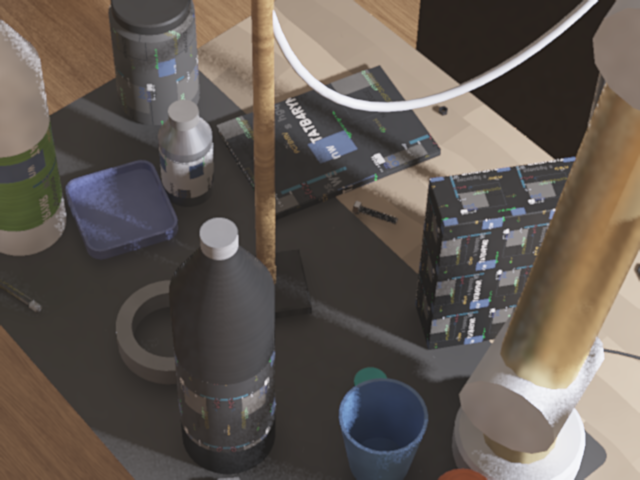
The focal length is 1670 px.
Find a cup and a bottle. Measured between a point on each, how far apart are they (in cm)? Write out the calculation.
Cup: pixel (382, 428), depth ≈ 155.9 cm
Bottle: pixel (224, 352), depth ≈ 138.3 cm
Difference across the image ≈ 16.1 cm
Depth difference = 155.9 - 138.3 = 17.6 cm
Straight-line distance = √(difference across the image² + depth difference²) = √(16.1² + 17.6²) = 23.9 cm
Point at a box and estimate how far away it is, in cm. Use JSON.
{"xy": [482, 247], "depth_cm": 151.2}
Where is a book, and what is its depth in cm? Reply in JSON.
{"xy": [333, 142], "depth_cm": 177.9}
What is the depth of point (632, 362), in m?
1.629
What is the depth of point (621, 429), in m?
1.583
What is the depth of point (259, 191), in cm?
153.4
